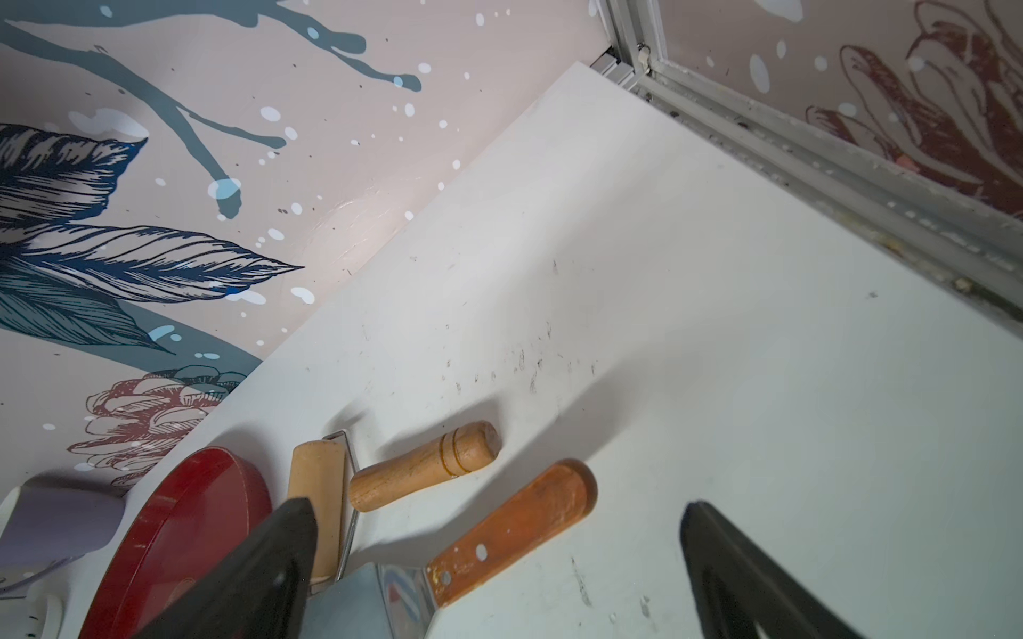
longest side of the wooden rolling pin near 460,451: 5 in
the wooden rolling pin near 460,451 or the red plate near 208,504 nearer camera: the wooden rolling pin
